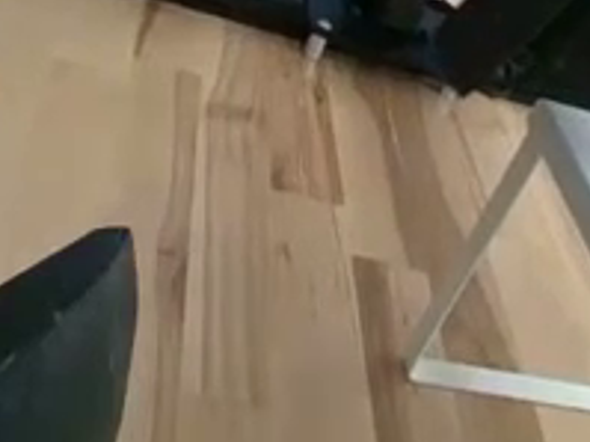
Tell me how far into the scene the spot at pixel 241,191 sits, measured from the camera.
[A] 98.9in
[B] 45.4in
[C] 9.6in
[D] 20.9in
D
Distance of the spot at pixel 134,360 from the lens?
[A] 16.4in
[B] 32.9in
[C] 8.2in
[D] 66.0in
A
Quick one: the spot at pixel 309,268 or the spot at pixel 241,51, which is farther out from the camera?
[A] the spot at pixel 241,51
[B] the spot at pixel 309,268
A
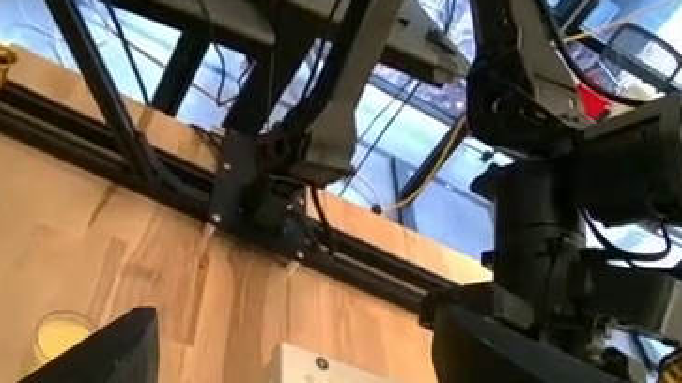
Tell me how far into the scene the spot at pixel 378,104 sits, measured from the camera.
[A] 80.5in
[B] 43.9in
[C] 147.6in
[D] 270.7in
C
Distance of the spot at pixel 557,241 from the lens?
[A] 32.6in
[B] 15.9in
[C] 66.9in
B
Quick one: the spot at pixel 85,30 or the spot at pixel 504,119, which is farther out from the camera?
[A] the spot at pixel 504,119
[B] the spot at pixel 85,30
B
